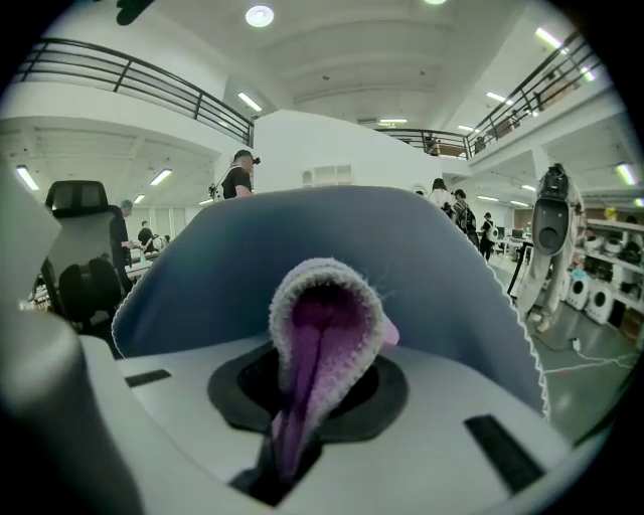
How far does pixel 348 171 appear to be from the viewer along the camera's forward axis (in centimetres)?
233.5

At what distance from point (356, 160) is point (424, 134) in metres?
3.043

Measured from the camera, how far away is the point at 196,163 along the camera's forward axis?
8.733 ft

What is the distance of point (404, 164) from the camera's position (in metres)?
2.159

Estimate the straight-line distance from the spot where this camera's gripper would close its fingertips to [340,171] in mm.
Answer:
2737

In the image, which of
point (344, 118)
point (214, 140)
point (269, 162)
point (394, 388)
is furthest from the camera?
point (344, 118)

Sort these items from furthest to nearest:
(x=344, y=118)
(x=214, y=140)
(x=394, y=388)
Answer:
(x=344, y=118), (x=214, y=140), (x=394, y=388)

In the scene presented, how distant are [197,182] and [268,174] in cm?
273.2

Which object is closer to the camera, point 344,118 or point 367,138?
point 367,138

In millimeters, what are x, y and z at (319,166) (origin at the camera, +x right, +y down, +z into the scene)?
(75, -1556, 2429)

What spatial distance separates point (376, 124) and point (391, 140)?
15.897 ft

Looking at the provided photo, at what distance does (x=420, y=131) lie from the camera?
2.961m

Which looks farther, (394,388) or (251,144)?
(251,144)

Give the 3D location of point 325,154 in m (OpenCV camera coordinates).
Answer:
(0.186, -1.824, 2.439)

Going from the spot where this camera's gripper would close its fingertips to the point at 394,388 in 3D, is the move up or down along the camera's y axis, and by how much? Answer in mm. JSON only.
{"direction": "down", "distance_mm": 22}

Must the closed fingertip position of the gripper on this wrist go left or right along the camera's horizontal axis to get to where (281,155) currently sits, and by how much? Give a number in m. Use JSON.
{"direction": "left", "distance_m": 0.671}

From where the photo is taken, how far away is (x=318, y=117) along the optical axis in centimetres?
234.4

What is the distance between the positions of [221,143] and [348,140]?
230.8 cm

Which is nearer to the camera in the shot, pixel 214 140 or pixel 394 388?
pixel 394 388

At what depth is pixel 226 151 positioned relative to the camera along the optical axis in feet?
7.535

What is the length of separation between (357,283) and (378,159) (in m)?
2.936

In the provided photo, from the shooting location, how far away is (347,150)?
7.646ft

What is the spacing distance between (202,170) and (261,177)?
1.833 meters

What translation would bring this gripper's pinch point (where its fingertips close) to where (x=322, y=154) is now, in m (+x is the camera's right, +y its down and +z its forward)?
(0.139, -1.886, 2.346)

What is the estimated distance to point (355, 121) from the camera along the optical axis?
523.4cm

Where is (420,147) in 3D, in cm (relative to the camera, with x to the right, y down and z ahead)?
(288.8, -298.2, 316.0)

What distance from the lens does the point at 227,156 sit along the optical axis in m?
2.354
